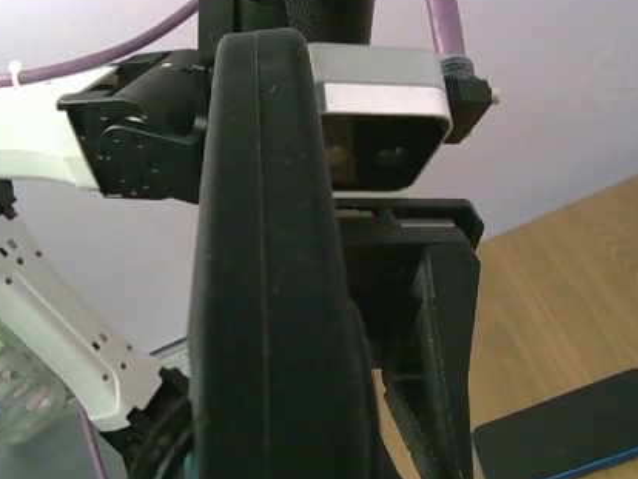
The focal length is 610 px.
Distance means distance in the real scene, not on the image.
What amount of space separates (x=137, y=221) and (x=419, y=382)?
66.2cm

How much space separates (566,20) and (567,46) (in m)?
0.030

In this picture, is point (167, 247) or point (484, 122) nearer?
point (484, 122)

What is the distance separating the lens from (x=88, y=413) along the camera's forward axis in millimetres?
493

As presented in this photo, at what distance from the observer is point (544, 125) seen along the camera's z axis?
0.747 m

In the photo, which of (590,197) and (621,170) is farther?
(621,170)

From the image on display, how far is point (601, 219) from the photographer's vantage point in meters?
0.679

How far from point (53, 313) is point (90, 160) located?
0.205 m

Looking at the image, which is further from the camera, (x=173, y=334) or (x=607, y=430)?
(x=173, y=334)

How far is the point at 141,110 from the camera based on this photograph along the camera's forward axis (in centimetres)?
28.0

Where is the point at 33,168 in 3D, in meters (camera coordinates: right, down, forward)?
(-0.168, -0.042, 0.342)

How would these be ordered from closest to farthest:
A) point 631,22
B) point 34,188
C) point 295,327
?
point 295,327 → point 631,22 → point 34,188

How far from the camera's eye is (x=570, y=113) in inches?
29.20

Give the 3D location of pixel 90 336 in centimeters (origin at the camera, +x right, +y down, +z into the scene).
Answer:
(-18.9, 8.0, 48.3)

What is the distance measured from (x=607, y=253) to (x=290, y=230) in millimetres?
636

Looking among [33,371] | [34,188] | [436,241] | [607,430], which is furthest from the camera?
[33,371]

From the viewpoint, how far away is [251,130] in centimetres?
7.7

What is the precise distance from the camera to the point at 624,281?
23.06 inches

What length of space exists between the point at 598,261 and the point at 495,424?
22.3cm

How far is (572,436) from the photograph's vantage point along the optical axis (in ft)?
1.525

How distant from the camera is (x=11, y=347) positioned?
839 millimetres

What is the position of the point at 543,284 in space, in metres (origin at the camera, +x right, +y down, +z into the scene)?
(0.229, 0.046, 0.636)

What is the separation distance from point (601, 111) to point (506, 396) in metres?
0.396
